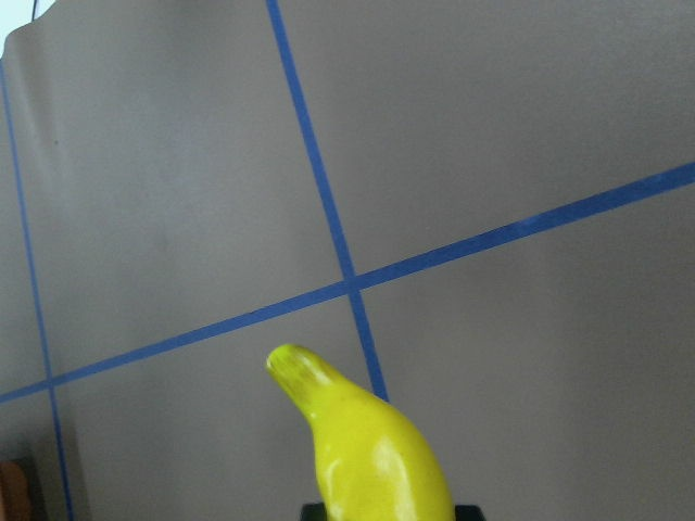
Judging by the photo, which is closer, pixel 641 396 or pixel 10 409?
pixel 641 396

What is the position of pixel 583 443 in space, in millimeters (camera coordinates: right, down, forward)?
(132, 103, 279)

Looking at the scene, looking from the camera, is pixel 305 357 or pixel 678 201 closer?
pixel 305 357

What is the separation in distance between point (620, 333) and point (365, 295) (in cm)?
16.1

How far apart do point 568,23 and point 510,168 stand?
87 mm

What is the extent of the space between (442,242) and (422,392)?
0.100 meters

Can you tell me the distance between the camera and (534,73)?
297 mm

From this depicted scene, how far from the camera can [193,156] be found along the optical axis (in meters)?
0.456

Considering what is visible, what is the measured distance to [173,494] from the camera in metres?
0.464

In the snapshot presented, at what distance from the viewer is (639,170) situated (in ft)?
0.878

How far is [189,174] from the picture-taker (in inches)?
18.09

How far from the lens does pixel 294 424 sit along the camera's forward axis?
389mm

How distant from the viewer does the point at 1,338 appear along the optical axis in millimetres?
649

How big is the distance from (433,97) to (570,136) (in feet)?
0.300

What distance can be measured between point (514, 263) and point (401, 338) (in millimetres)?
91

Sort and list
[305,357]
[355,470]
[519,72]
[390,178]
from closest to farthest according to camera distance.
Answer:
[355,470], [305,357], [519,72], [390,178]

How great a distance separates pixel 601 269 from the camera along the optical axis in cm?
27.7

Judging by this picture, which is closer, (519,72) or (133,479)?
(519,72)

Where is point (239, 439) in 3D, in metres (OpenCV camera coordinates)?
(-0.091, 0.151, 0.420)

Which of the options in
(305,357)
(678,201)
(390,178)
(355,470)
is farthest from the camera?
(390,178)

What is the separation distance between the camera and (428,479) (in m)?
0.139

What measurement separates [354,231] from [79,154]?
14.70 inches

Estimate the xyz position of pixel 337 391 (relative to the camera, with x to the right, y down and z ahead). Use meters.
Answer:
(-0.004, 0.044, 0.165)
